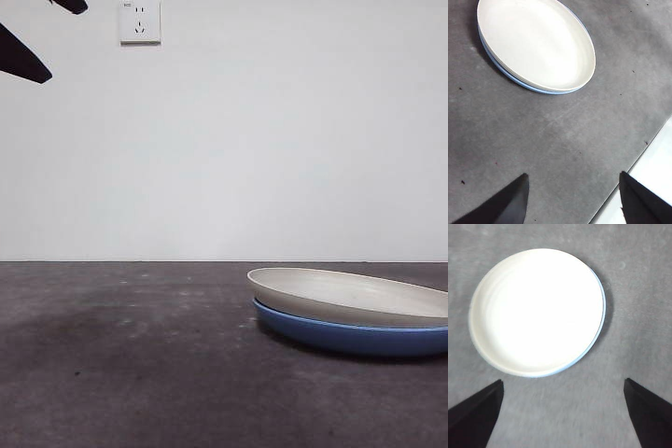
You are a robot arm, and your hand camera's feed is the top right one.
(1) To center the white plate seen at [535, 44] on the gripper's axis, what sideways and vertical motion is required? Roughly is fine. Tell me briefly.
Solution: Correction is 68 millimeters to the left and 58 millimeters up.
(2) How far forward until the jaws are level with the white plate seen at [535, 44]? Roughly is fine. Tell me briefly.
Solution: 313 millimeters more.
